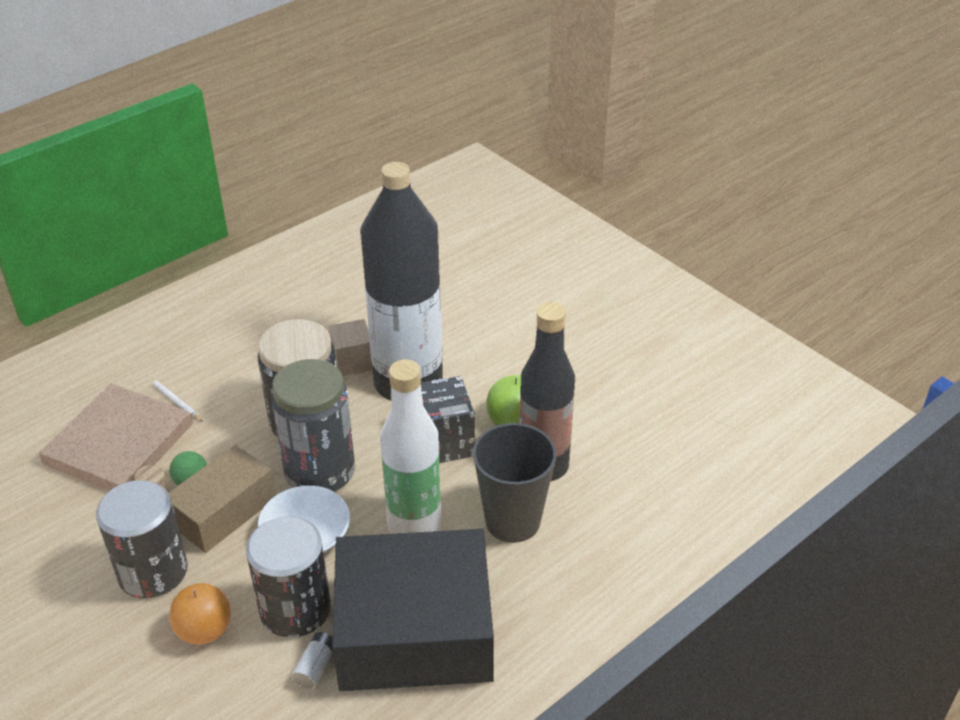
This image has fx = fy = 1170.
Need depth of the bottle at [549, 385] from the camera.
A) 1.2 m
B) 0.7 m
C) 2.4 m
A) 1.2 m

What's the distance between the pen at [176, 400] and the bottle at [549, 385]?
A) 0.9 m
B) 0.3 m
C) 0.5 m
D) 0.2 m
C) 0.5 m

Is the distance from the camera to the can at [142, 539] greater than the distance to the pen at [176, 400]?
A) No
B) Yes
A) No

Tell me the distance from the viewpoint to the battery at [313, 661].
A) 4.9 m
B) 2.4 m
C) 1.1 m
C) 1.1 m

